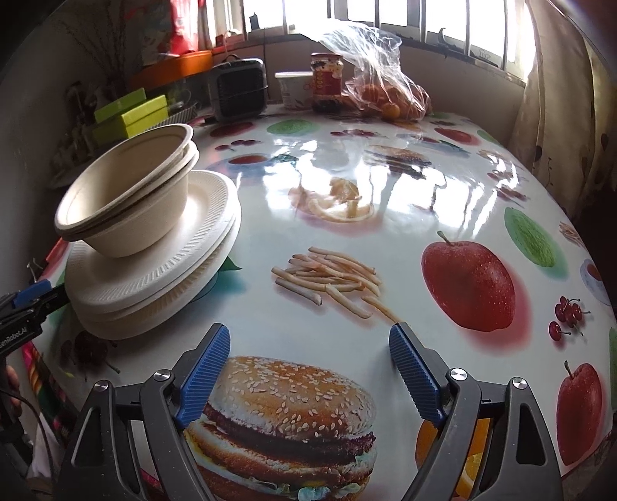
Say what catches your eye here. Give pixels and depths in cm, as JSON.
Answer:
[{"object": "small grey heater", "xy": [238, 88], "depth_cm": 35.8}, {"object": "paper cup", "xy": [295, 90], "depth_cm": 41.6}, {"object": "jar", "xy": [327, 81], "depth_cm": 36.1}]

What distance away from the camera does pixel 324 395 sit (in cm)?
10.0

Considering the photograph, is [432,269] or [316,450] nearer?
[316,450]

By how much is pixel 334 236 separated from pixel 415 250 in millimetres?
61

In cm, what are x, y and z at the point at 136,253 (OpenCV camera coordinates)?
(-13.3, -0.7, 14.9)

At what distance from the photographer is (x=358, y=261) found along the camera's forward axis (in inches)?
6.06

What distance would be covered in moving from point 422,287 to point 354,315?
0.161 feet

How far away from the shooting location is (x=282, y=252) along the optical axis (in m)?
0.163

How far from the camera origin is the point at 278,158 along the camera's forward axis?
26.6 centimetres

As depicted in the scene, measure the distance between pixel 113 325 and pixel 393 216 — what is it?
219 millimetres

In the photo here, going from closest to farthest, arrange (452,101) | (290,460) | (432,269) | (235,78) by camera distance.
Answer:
1. (290,460)
2. (432,269)
3. (235,78)
4. (452,101)

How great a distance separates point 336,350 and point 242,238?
107mm

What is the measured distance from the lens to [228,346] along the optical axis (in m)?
0.116

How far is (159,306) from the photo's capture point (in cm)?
11.6

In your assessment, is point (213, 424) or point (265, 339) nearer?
point (213, 424)

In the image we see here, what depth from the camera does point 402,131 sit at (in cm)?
34.1

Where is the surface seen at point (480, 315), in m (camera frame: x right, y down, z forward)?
(0.111, 0.034, 0.121)

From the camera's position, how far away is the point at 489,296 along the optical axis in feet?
0.421
